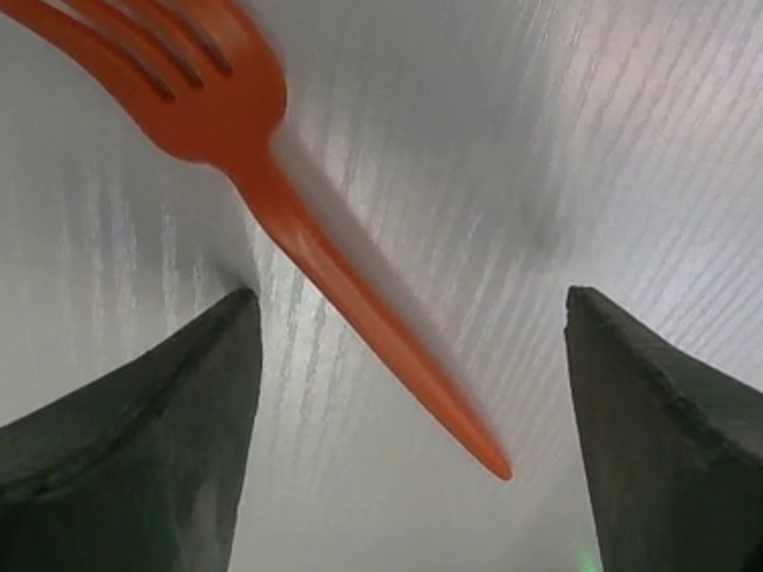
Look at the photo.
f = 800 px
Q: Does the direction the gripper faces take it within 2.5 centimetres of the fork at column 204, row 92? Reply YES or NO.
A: NO
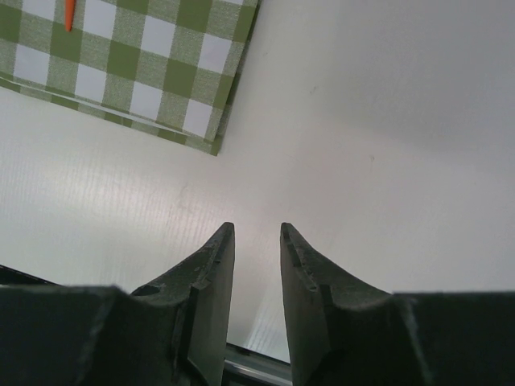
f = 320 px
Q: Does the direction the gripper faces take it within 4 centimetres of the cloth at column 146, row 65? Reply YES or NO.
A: NO
